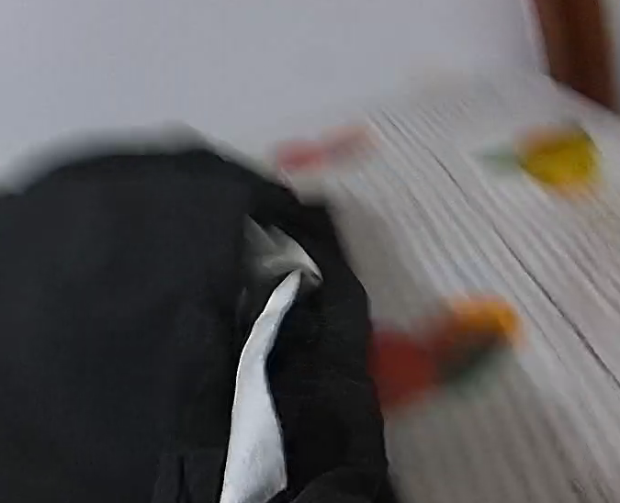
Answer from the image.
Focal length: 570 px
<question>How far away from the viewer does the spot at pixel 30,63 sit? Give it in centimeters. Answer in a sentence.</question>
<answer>The estimated depth of the spot at pixel 30,63 from the camera is 44.1 centimeters.</answer>
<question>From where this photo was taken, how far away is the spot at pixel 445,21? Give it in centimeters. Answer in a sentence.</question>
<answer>The spot at pixel 445,21 is at a depth of 49.5 centimeters.</answer>
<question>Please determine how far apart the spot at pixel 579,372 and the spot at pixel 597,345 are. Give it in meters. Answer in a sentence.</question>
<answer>The straight-line distance between the spot at pixel 579,372 and the spot at pixel 597,345 is 0.019 meters.</answer>
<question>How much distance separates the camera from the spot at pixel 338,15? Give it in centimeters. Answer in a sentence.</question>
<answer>From the lens, the spot at pixel 338,15 is about 47.5 centimeters away.</answer>
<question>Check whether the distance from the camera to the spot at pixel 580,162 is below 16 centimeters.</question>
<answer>nope</answer>
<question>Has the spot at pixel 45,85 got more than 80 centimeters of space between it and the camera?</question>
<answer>nope</answer>
